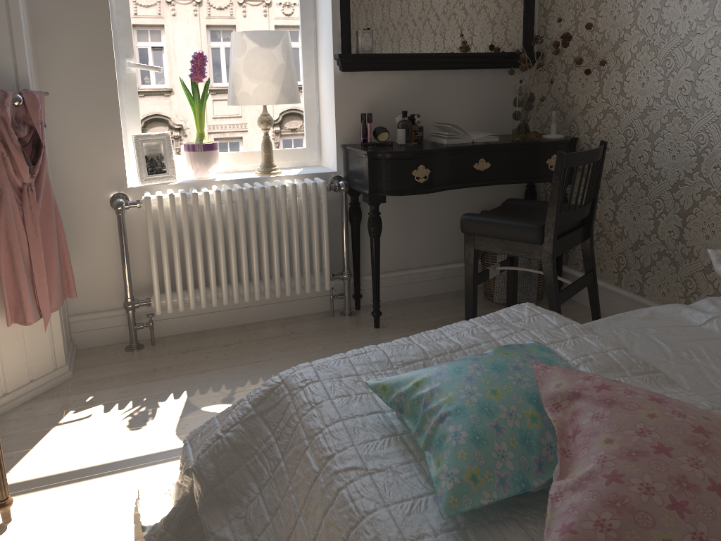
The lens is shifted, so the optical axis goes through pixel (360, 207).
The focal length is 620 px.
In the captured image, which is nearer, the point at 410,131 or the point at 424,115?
the point at 410,131

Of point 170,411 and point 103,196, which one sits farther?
point 103,196

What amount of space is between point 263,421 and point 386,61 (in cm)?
200

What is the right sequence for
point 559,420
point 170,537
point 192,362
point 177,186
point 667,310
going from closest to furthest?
point 559,420
point 170,537
point 667,310
point 192,362
point 177,186

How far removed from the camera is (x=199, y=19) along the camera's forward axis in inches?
114

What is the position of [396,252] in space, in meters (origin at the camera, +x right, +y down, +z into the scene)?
(0.18, 0.23, 3.19)

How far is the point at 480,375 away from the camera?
40.3 inches

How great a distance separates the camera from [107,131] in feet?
8.56

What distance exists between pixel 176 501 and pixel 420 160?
64.0 inches

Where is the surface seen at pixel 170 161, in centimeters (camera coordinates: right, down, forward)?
(-86, -21, 279)

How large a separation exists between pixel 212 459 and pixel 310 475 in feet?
1.01

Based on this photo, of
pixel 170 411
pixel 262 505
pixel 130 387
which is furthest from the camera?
pixel 130 387

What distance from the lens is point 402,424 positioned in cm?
112

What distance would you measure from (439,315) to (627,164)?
110cm

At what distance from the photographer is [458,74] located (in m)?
3.13

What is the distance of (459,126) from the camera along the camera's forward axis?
287 cm

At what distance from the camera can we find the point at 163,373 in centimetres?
247

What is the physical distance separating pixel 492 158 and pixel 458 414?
79.6 inches

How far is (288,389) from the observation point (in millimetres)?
1330

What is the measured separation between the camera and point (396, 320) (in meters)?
2.96

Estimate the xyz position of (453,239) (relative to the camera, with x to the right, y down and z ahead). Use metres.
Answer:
(0.49, 0.17, 3.29)

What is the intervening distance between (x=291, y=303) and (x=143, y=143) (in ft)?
3.33
